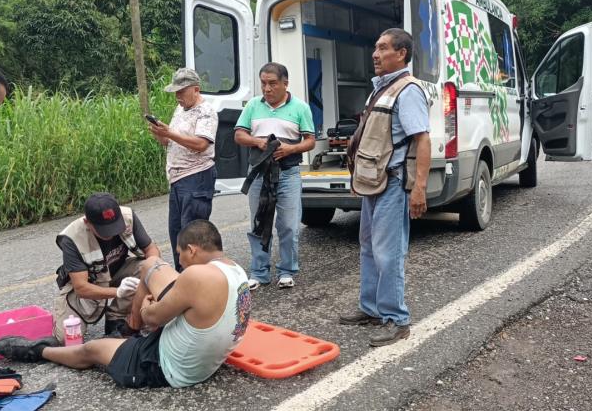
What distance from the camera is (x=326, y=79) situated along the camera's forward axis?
776cm

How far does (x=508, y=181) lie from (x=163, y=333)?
8.16 metres

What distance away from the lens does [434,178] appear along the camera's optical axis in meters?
5.37

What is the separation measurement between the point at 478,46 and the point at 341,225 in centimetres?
243

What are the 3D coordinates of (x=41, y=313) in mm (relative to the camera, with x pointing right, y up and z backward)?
(-1615, -686, -4089)

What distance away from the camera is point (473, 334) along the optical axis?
375cm

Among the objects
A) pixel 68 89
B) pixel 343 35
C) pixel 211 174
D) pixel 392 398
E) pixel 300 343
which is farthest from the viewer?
pixel 68 89

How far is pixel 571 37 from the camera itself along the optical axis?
25.4 feet

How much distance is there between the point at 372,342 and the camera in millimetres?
3671

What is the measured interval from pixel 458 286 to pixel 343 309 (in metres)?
0.97

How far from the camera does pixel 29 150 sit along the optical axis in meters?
8.66

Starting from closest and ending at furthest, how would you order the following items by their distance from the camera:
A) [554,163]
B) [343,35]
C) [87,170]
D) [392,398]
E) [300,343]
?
[392,398] → [300,343] → [343,35] → [87,170] → [554,163]

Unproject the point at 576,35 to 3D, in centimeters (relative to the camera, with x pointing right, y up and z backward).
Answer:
(343, 208, -763)

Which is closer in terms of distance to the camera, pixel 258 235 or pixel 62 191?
pixel 258 235

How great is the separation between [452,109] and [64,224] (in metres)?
5.31

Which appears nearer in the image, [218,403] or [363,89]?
[218,403]

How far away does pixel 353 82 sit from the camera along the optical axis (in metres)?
8.43

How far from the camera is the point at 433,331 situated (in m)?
3.82

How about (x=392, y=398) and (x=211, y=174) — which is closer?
(x=392, y=398)

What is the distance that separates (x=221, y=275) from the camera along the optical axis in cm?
303

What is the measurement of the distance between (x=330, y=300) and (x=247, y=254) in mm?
1650

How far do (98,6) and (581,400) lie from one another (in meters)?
18.8

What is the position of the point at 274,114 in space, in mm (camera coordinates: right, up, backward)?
(-164, 698, -4859)
